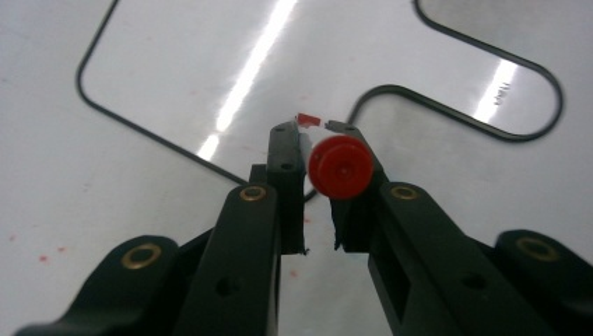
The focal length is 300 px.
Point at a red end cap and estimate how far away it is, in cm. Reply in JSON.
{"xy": [340, 160], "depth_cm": 7.8}
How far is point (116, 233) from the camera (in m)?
0.173
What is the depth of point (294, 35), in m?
0.169
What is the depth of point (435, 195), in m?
0.160
